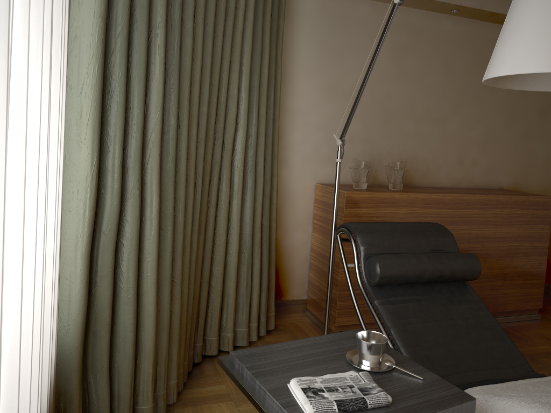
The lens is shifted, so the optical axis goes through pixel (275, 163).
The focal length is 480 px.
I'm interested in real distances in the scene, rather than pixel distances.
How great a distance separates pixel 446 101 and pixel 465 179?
0.63 metres

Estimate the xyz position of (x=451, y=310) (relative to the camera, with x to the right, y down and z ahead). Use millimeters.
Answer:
(775, 645, 2096)

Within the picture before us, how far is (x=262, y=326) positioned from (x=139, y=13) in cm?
189

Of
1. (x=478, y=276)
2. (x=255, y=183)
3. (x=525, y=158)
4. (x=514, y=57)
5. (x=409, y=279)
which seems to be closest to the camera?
(x=514, y=57)

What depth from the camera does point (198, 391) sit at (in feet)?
7.16

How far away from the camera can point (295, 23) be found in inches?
121

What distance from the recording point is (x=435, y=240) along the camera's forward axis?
232 centimetres

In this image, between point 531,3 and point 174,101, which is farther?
point 174,101

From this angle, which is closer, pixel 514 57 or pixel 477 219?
pixel 514 57

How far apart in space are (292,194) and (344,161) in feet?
1.43

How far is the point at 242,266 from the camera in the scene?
2.63 meters

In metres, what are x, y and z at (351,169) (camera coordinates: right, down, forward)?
(0.47, 0.04, 2.98)

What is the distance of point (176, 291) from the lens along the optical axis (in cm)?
202

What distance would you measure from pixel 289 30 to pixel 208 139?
1175 mm

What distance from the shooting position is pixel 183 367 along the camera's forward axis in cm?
214

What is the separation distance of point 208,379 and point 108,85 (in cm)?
150

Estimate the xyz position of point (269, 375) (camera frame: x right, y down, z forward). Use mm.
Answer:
(-16, 598, 1343)

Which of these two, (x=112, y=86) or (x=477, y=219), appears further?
(x=477, y=219)

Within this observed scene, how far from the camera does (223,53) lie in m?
2.31

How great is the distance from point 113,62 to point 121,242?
0.64m

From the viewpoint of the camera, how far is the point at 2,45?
498 mm

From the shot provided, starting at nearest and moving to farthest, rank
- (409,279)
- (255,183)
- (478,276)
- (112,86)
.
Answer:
1. (112,86)
2. (409,279)
3. (478,276)
4. (255,183)

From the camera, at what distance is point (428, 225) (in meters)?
2.41
